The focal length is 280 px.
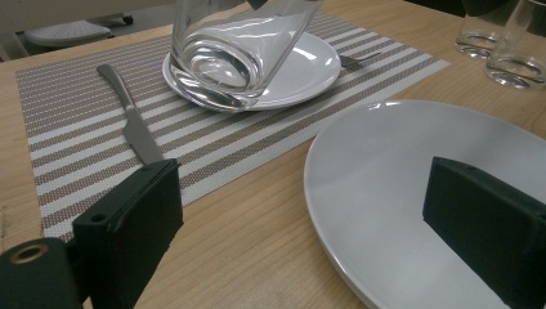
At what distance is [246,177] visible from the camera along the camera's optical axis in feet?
0.72

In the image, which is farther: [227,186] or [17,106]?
[17,106]

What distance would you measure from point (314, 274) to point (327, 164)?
0.08m

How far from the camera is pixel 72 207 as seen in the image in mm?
196

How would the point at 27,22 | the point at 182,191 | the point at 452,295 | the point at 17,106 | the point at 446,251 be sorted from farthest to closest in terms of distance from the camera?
the point at 27,22 → the point at 17,106 → the point at 182,191 → the point at 446,251 → the point at 452,295

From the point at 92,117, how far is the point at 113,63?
0.374 ft

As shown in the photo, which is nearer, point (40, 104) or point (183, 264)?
point (183, 264)

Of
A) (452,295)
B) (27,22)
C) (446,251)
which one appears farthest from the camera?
(27,22)

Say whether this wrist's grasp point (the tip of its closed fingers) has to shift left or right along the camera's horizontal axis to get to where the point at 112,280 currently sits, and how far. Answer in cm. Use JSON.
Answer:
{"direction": "left", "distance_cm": 4.3}

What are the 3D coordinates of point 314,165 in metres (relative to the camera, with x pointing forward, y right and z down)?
(0.198, 0.029, 0.008)

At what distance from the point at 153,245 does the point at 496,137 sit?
0.876 ft

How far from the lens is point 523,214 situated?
62 mm

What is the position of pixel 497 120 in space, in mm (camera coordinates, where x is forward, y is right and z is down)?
(231, 187, -28)

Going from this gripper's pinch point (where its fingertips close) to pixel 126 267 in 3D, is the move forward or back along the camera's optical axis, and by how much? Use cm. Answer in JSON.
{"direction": "back", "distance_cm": 5.4}

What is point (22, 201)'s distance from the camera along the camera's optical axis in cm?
20.0

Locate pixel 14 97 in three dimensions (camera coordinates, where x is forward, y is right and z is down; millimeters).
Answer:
(294, -274, -61)

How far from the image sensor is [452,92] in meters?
0.31

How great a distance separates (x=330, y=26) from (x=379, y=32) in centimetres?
7.5

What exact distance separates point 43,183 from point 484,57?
500 mm

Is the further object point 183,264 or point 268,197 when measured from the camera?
point 268,197

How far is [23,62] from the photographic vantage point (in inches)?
13.72

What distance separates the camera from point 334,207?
18.6cm

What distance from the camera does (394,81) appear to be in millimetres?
323

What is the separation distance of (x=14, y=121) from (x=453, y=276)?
381 millimetres

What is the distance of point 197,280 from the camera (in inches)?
6.40

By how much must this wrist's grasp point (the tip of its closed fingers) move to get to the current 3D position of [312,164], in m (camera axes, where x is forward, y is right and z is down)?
(0.084, 0.017, -0.001)

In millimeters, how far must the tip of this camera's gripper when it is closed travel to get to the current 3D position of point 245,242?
87
